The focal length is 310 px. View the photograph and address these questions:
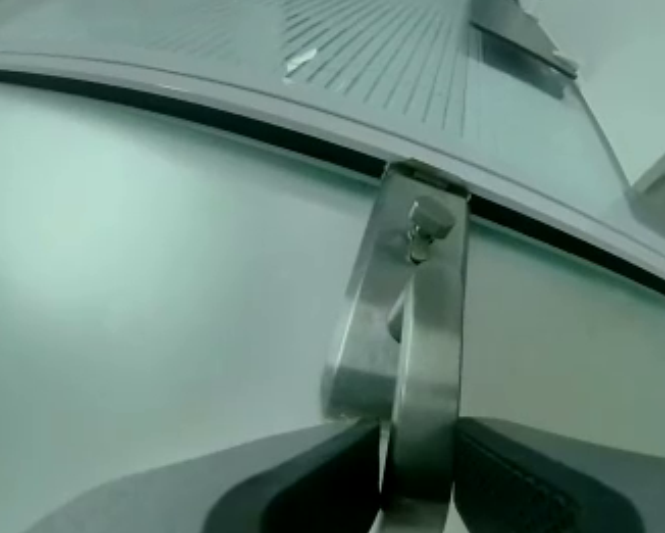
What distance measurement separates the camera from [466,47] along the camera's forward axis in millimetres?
456

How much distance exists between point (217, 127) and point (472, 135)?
0.805 feet

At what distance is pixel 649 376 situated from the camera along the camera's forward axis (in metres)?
0.167

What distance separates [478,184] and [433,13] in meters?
0.617

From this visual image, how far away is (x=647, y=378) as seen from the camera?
167 millimetres

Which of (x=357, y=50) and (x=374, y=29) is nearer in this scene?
(x=357, y=50)

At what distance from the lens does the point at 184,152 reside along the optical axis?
0.232 meters

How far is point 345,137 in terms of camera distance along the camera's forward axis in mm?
223

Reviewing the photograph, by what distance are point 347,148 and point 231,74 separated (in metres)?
0.129

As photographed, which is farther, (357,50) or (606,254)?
(357,50)

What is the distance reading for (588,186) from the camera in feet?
0.917

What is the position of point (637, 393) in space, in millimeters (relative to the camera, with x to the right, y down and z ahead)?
(239, 105, 159)

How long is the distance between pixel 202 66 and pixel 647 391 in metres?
0.483

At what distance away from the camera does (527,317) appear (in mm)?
189

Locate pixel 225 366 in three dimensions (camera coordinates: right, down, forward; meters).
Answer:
(-0.055, 0.049, 0.152)

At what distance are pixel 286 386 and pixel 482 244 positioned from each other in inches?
6.95

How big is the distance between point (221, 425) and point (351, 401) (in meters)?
0.063

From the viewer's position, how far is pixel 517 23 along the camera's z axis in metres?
0.508

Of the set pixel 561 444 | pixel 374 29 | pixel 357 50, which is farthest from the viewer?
pixel 374 29

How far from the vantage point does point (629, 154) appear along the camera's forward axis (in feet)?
0.851

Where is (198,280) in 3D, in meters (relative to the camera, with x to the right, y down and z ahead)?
(-0.076, 0.008, 0.176)

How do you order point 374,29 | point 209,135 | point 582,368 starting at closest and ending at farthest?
point 582,368
point 209,135
point 374,29

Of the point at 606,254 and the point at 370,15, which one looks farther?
the point at 370,15
